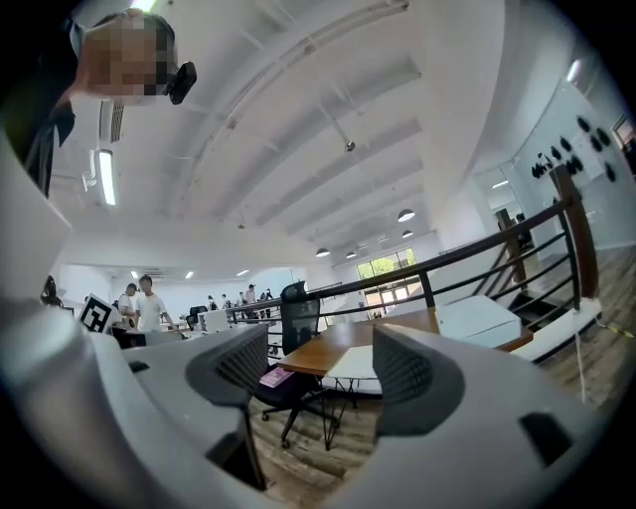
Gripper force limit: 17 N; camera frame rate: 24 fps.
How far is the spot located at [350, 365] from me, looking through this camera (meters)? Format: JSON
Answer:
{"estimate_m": 0.46}
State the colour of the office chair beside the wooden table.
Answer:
The office chair is black.
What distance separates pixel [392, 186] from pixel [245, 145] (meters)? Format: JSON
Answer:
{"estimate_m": 4.13}
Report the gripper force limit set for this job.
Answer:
The gripper force limit is 17 N.
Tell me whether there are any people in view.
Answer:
Yes, there are several people in view.
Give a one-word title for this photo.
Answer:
Workspace
